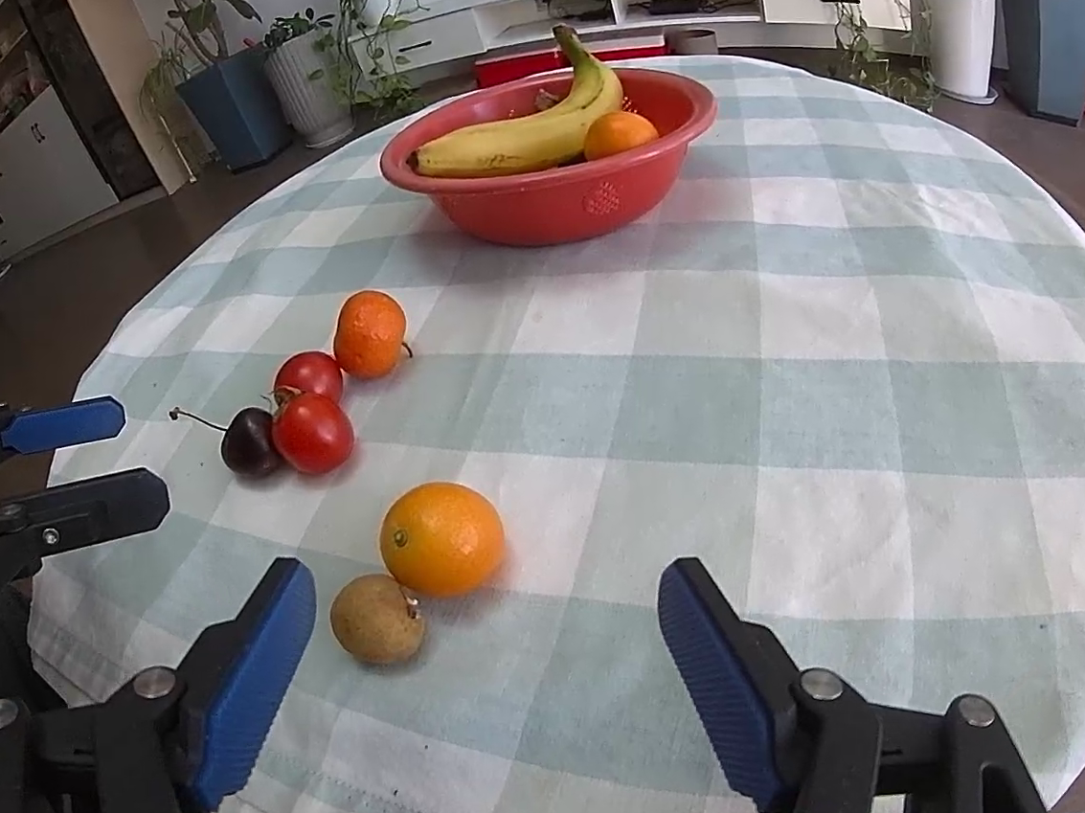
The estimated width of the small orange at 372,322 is 3.0 centimetres.
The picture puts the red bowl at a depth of 26.1 centimetres.
